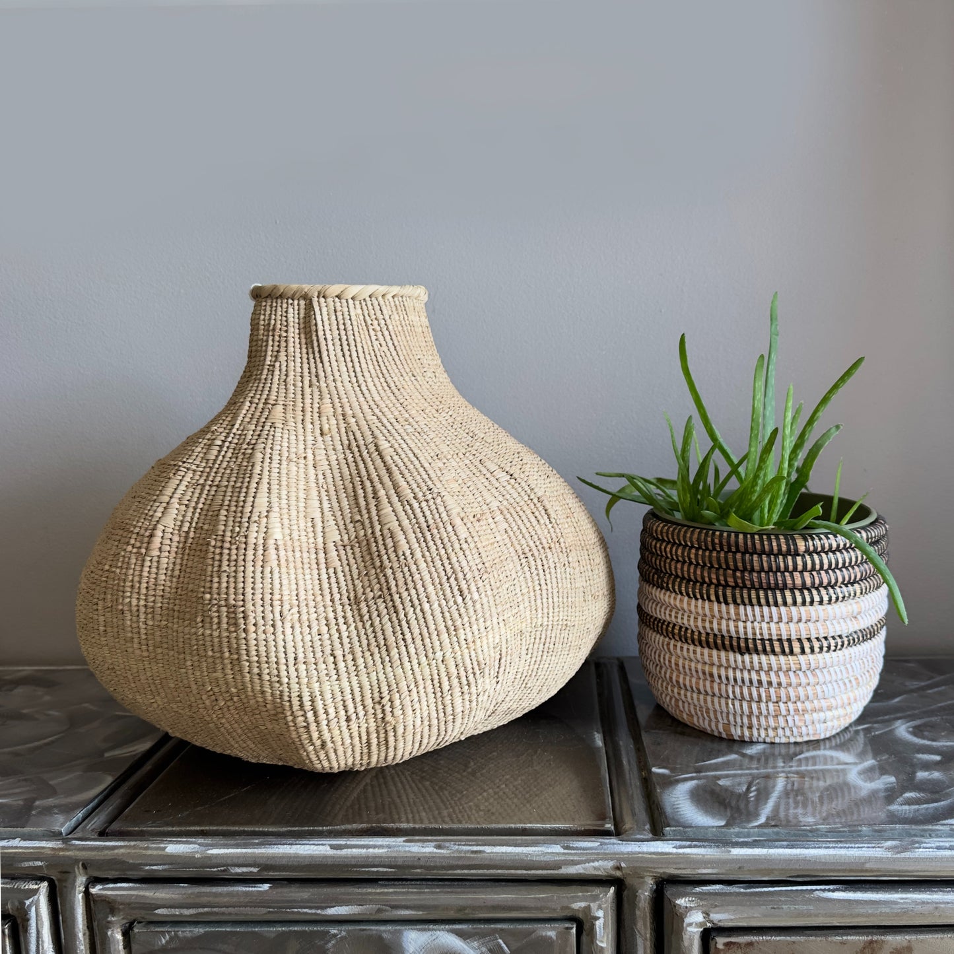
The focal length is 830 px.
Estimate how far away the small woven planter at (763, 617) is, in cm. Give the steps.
Edges: (638, 603), (889, 603)
Actual span ≈ 17.8 cm
Span in pixels = 889 - 638 = 251 px
Depth = focal length * actual span / span in pixels = 830 * 17.8 / 251 = 58.9 cm
